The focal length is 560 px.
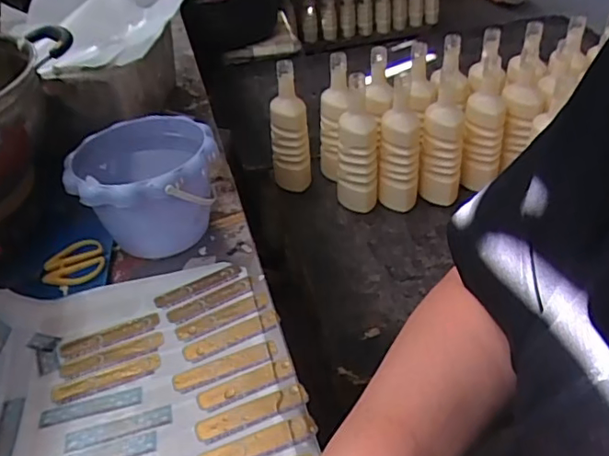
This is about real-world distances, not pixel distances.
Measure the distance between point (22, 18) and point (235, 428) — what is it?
0.814 m

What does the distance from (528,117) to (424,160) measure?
21.1cm

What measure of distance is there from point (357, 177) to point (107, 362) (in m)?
0.662

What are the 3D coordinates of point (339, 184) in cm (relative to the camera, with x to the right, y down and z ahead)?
(7.0, -8.6, 109.9)

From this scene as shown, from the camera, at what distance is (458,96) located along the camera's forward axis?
111.4 centimetres

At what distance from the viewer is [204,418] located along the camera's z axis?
44.6cm

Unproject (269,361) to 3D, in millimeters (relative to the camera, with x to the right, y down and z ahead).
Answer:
(-31, 117, 487)

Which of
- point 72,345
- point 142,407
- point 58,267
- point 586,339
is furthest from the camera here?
point 58,267

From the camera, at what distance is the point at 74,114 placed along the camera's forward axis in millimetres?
734

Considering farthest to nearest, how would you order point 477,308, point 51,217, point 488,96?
point 488,96 → point 51,217 → point 477,308

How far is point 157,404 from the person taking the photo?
0.460 meters

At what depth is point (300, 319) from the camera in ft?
3.366

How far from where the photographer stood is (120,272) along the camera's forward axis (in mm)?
587

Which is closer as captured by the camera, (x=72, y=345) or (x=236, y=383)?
(x=236, y=383)

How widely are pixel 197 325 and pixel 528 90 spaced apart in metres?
0.814

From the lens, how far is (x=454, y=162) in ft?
3.358

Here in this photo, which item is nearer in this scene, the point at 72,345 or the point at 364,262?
the point at 72,345

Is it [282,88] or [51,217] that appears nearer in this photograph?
[51,217]

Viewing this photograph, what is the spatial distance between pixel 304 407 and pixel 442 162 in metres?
0.705

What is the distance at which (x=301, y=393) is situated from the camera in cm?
45.8

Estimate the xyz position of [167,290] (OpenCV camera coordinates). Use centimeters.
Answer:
(-14.1, 6.4, 57.2)

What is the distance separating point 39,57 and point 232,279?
0.322m

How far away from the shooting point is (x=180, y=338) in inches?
20.35
